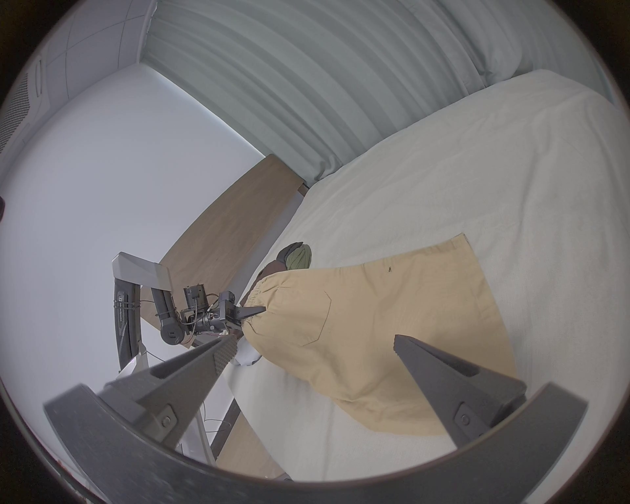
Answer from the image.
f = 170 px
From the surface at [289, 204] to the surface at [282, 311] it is 113.8 cm.
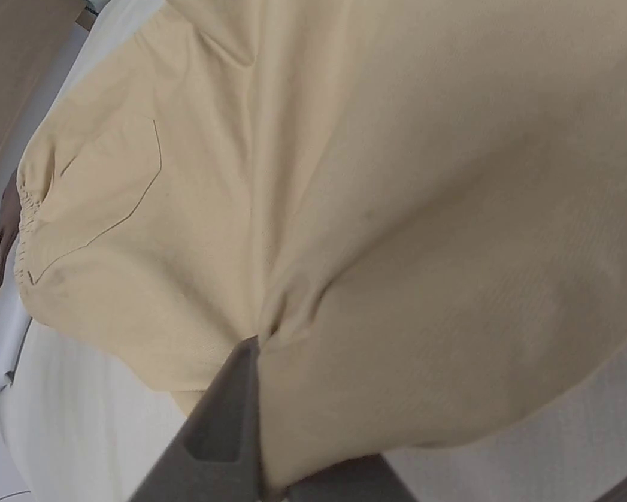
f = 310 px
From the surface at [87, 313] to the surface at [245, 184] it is 16.4 cm.
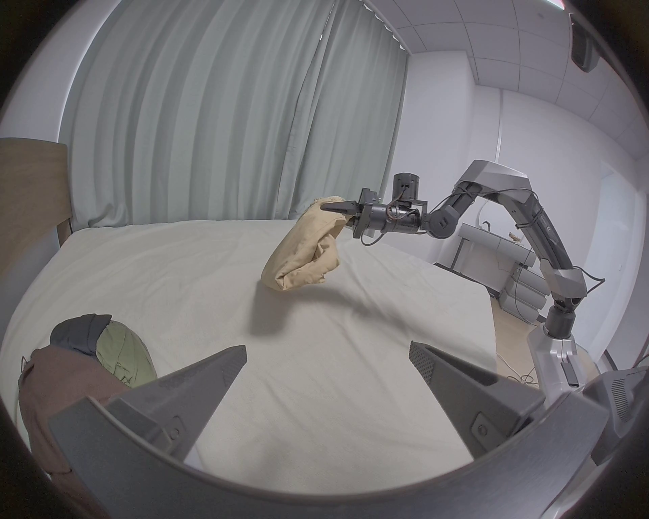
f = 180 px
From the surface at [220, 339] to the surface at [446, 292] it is 83.0 cm.
